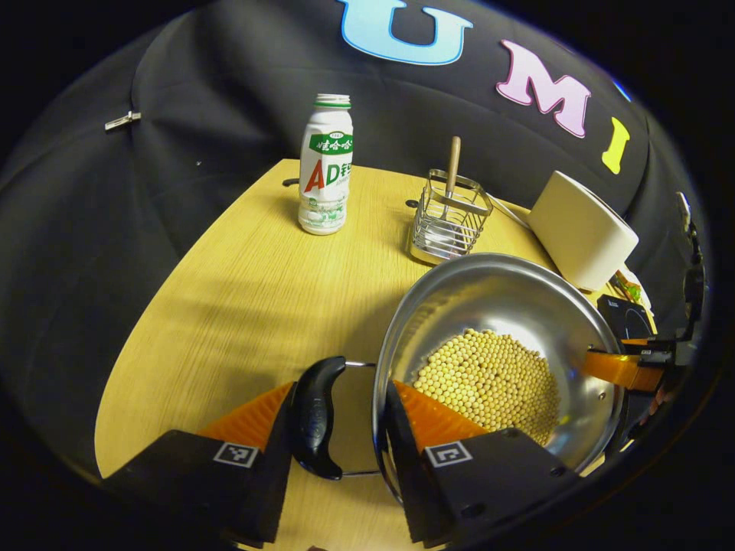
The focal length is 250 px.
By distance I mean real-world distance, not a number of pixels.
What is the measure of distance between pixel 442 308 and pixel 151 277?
2.182 ft

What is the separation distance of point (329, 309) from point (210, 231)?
203 mm

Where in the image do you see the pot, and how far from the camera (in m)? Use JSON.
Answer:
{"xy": [503, 298], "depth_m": 0.232}

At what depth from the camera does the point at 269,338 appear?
0.188m

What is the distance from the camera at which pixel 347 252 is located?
291 mm

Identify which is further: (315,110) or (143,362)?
(315,110)

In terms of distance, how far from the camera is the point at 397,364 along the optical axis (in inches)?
6.77

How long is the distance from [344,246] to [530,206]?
705 millimetres

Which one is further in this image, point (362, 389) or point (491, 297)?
point (491, 297)

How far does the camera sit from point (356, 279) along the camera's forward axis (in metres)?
0.261

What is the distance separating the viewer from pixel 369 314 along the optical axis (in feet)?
0.758

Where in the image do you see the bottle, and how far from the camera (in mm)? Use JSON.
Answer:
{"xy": [326, 176], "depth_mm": 243}

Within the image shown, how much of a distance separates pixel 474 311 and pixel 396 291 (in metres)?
0.086

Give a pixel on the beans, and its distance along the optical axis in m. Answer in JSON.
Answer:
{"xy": [488, 379], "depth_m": 0.192}

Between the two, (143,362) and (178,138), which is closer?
(143,362)

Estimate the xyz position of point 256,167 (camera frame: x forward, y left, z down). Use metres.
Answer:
(0.523, 0.273, -0.316)

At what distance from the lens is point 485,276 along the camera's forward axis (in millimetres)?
215

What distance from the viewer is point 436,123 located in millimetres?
492

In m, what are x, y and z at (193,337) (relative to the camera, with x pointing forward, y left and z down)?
(0.166, 0.149, 0.061)

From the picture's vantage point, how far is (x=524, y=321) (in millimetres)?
237
